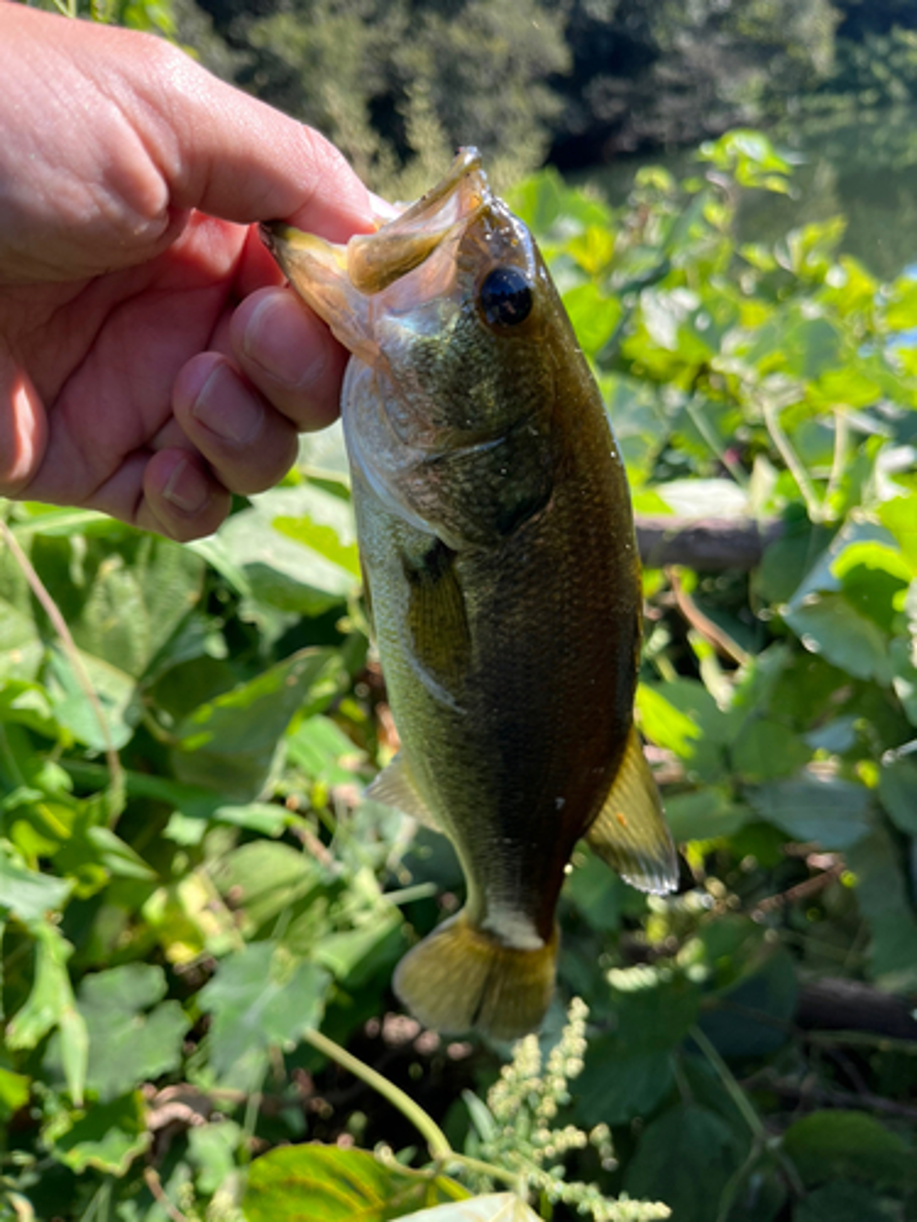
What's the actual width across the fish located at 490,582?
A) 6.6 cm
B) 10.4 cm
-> A) 6.6 cm
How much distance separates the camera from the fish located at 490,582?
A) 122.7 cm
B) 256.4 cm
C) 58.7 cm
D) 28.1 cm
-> D) 28.1 cm
